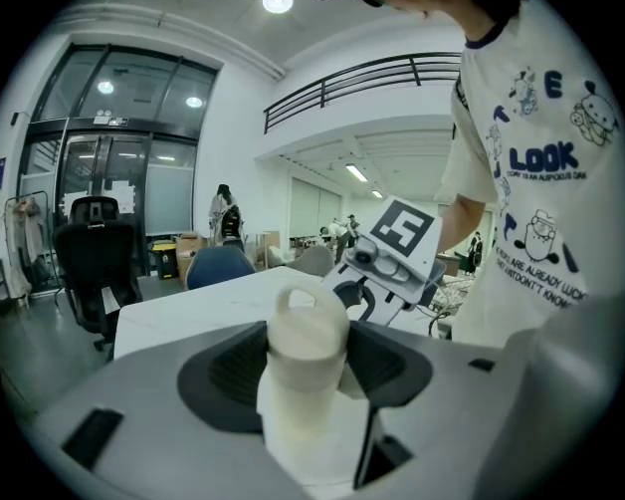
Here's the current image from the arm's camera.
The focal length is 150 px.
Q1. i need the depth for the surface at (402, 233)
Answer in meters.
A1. 0.147 m.

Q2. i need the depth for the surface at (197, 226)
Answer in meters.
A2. 2.239 m.

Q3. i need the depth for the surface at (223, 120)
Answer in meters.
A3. 2.087 m.

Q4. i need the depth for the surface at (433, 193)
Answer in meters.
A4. 4.319 m.

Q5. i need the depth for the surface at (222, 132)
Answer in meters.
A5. 2.165 m.

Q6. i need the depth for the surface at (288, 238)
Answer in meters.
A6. 4.019 m.

